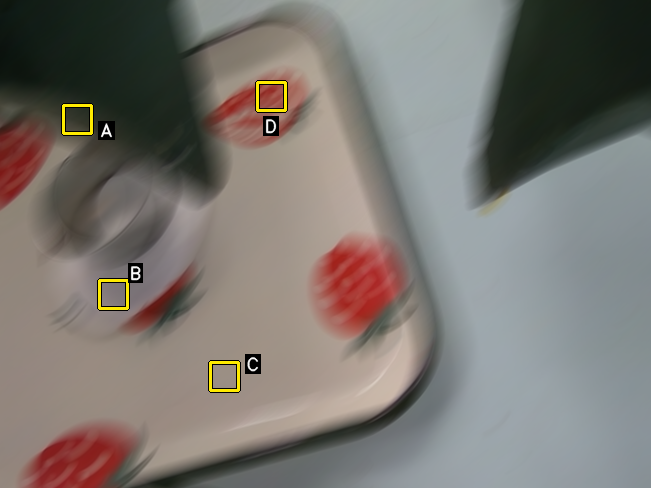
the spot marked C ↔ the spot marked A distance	20.2 cm.
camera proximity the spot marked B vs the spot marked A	The spot marked A.
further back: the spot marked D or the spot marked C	The spot marked D.
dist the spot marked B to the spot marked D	16.6 cm.
